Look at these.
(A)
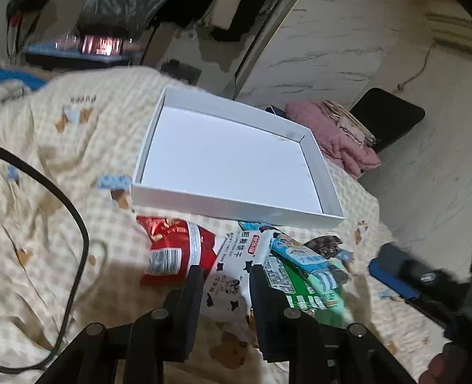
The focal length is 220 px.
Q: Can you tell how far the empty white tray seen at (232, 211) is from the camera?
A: About 238mm.
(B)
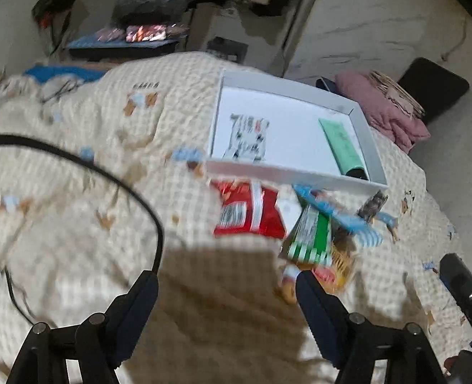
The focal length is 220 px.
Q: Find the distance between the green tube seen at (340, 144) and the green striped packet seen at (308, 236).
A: About 192mm.
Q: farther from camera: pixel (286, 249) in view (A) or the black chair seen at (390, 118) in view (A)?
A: The black chair seen at (390, 118) in view (A).
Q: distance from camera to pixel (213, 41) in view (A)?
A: About 1446mm.
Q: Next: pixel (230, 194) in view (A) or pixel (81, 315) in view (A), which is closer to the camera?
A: Pixel (81, 315) in view (A).
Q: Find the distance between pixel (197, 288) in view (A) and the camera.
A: About 92mm.
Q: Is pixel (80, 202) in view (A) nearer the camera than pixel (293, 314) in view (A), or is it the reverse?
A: Pixel (293, 314) in view (A).
